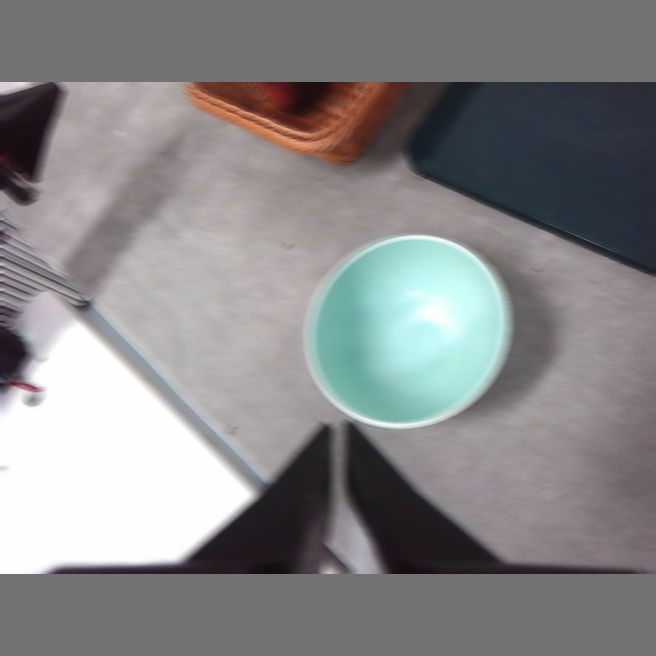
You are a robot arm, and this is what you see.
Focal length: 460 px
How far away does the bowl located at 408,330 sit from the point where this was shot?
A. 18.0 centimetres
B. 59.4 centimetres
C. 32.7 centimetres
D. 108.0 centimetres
C.

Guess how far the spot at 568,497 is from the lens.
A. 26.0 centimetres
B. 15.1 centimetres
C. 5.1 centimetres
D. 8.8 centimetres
A.

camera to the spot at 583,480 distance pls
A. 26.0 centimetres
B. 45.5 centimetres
A.

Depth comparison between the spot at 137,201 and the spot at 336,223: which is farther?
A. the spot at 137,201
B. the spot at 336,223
A.

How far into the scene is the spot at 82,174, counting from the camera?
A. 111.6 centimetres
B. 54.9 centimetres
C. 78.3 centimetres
B.

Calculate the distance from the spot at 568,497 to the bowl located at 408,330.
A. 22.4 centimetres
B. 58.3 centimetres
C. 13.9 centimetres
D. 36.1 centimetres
C.

